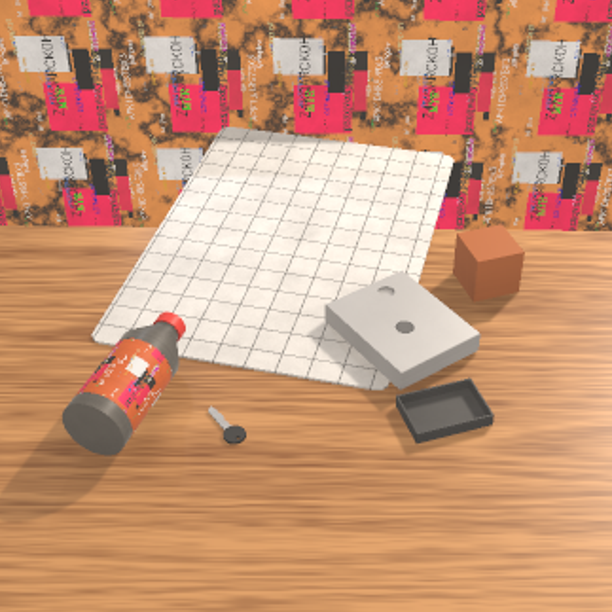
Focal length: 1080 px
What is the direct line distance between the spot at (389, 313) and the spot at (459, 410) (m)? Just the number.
0.131
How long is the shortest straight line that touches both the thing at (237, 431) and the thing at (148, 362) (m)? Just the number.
0.044
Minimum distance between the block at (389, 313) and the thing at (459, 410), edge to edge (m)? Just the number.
0.015
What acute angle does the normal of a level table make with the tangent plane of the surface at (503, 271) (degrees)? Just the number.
0
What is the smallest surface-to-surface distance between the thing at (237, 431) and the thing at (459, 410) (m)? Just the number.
0.144
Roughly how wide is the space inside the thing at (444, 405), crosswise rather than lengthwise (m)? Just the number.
0.049
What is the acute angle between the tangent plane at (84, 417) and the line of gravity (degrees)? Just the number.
0
